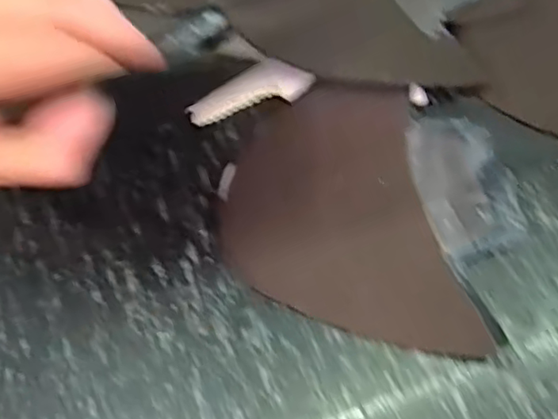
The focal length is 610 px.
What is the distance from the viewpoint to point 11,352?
0.29 m

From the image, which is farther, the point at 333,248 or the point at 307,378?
the point at 333,248

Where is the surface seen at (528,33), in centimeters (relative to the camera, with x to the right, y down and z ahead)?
(15.0, -10.5, 36.8)

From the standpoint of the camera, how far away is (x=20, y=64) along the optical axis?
0.614 feet

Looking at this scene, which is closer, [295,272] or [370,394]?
[370,394]

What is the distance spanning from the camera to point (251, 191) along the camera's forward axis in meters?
0.33

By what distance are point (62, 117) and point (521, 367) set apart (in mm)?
234

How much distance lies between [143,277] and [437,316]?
0.493ft

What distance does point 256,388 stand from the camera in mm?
287

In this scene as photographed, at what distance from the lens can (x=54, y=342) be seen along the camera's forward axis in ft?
0.97

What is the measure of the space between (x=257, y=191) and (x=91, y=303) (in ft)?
0.34

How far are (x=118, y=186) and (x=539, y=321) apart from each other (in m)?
0.23

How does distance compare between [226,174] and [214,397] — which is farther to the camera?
[226,174]

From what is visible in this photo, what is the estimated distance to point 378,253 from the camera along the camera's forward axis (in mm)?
318

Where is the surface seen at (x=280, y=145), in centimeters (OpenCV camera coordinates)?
(0.1, -3.6, 34.6)

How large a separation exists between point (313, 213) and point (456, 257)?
0.08 m

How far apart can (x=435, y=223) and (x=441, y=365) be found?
2.96 inches

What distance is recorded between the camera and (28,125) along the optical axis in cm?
20.0

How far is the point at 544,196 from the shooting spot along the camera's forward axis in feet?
1.11

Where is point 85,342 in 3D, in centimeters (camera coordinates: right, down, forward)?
(-9.5, 6.5, 29.6)

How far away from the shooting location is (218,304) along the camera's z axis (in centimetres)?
30.7
